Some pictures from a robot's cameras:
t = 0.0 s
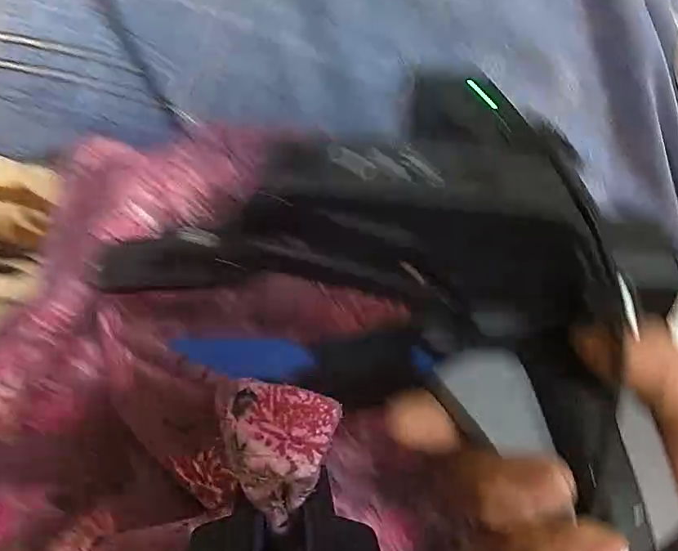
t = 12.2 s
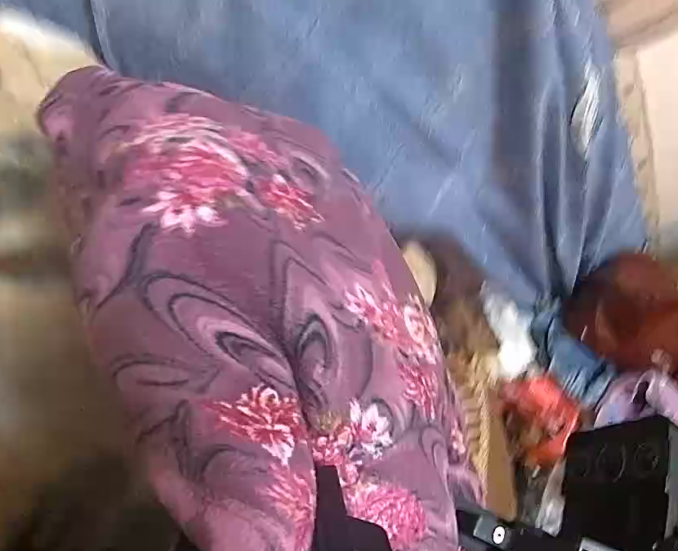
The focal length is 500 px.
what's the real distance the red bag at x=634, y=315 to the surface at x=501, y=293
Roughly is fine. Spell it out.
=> Two hundred sixty-one millimetres
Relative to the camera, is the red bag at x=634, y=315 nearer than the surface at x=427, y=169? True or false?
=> False
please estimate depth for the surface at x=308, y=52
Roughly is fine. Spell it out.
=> Three hundred eighty-seven millimetres
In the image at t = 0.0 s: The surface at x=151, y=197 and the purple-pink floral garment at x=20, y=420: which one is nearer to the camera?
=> The purple-pink floral garment at x=20, y=420
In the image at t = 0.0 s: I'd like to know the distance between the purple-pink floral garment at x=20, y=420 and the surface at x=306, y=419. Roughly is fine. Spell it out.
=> One hundred eight millimetres
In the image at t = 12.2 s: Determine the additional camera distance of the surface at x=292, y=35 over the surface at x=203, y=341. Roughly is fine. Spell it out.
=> Two hundred seventy millimetres
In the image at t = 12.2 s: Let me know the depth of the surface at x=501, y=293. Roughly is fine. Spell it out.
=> Seven hundred four millimetres
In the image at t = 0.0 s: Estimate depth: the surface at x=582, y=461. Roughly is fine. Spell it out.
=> One hundred twenty millimetres
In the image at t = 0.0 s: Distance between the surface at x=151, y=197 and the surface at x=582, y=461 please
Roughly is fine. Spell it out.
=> Two hundred seven millimetres
